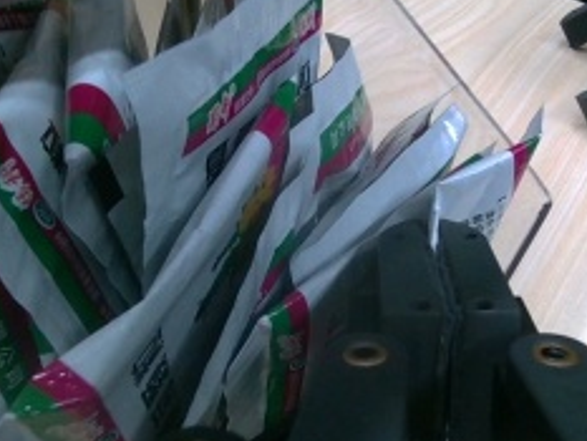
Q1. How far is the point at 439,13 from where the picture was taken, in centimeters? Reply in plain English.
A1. From the lens, the point at 439,13 is about 37.2 cm away.

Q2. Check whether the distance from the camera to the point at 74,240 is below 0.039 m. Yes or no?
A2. no

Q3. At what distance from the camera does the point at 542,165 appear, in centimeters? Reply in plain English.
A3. The estimated depth of the point at 542,165 from the camera is 27.0 cm.

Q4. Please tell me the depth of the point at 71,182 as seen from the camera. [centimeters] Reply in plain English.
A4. The point at 71,182 lies at roughly 8.9 cm from the camera.

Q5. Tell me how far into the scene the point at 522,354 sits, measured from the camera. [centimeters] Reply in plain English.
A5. Along the camera's viewing axis, the point at 522,354 is 6.7 cm out.

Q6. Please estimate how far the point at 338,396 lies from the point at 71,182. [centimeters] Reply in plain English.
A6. The point at 338,396 and the point at 71,182 are 5.3 cm apart.

